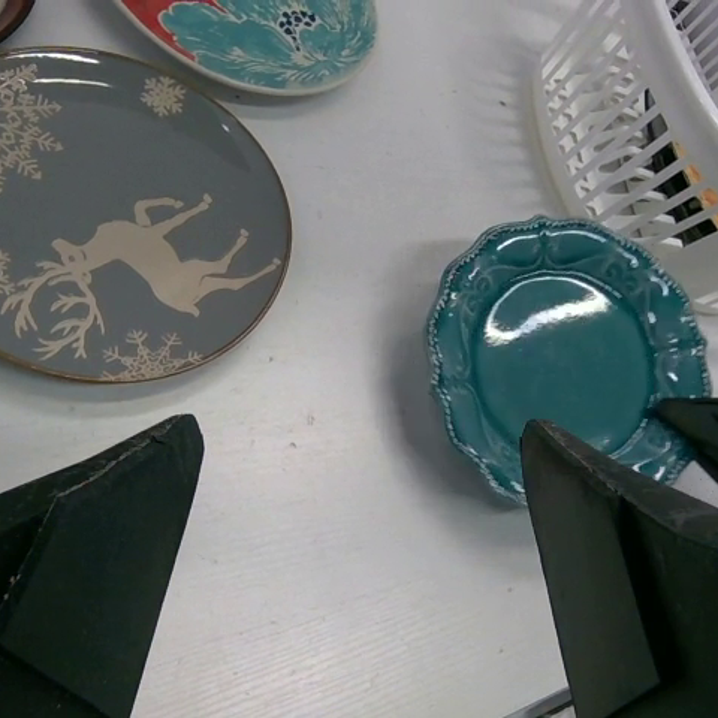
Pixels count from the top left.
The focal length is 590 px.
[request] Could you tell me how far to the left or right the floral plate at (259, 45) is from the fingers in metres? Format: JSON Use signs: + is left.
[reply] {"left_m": 0.086}
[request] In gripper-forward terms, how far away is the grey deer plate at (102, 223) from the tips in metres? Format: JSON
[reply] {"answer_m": 0.197}
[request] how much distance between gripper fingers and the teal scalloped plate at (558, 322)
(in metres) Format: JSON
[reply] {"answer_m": 0.294}
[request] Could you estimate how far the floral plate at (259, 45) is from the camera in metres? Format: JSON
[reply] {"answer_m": 0.430}
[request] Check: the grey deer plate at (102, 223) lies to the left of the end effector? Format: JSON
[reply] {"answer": true}
